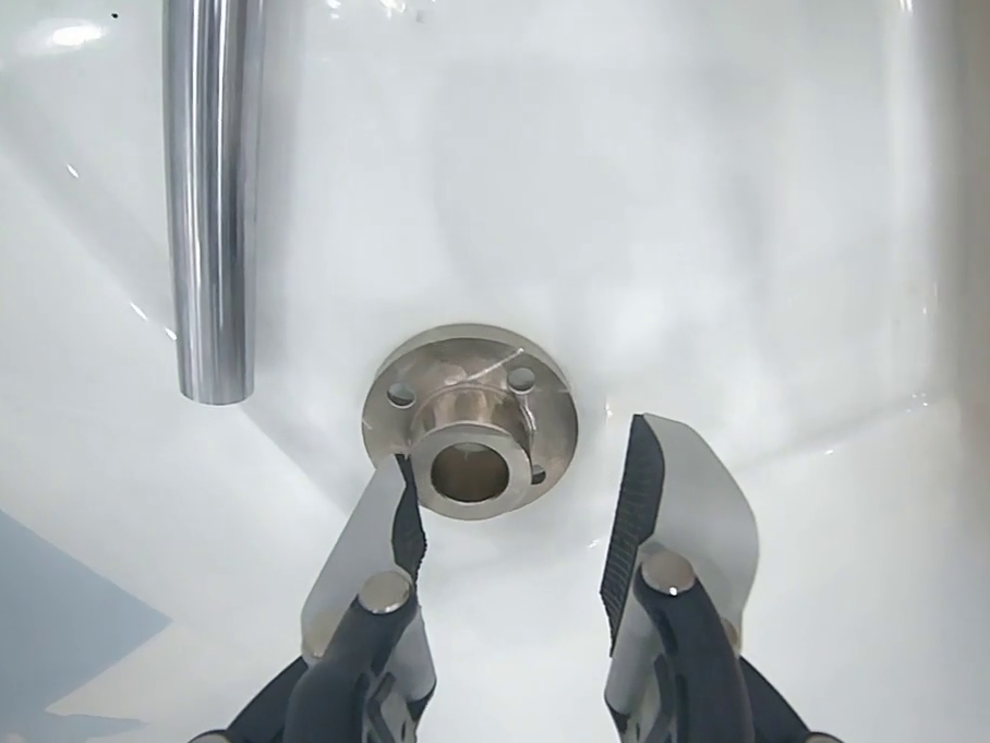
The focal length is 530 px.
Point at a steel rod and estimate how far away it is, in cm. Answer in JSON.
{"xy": [209, 132], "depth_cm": 9.5}
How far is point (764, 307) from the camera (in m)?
0.135
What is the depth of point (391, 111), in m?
0.107
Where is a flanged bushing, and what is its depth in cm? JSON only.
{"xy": [468, 435], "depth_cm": 12.1}
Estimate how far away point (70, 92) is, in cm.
9.9
